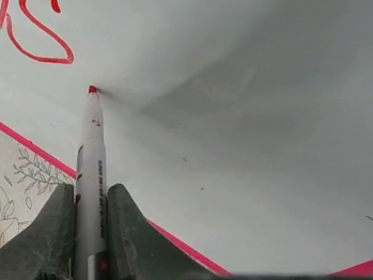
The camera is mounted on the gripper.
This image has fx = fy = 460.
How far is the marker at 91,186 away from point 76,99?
6.9 centimetres
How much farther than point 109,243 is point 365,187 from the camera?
5.8 centimetres
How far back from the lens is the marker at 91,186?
13.7 centimetres
